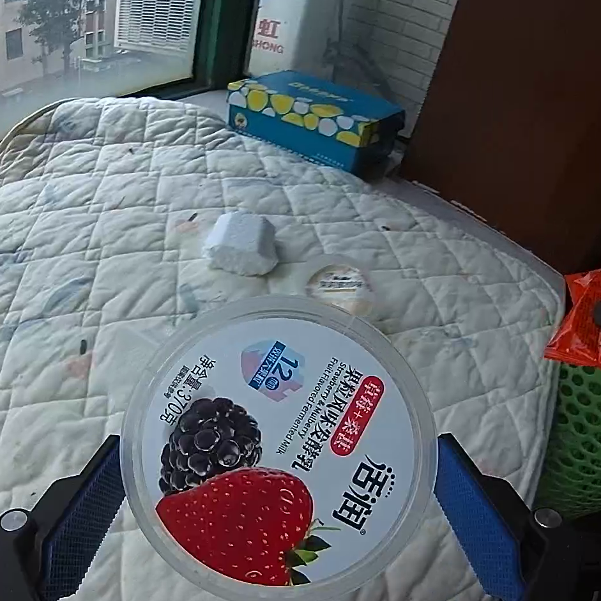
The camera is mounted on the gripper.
required jaw opening for the white foam block @ (x=241, y=241) (inches): 2.4
3D dist the white foam block @ (x=241, y=241) to the blue box @ (x=347, y=129) (inches): 9.5
farther from lens, the blue box @ (x=347, y=129) or the white foam block @ (x=241, y=241): blue box
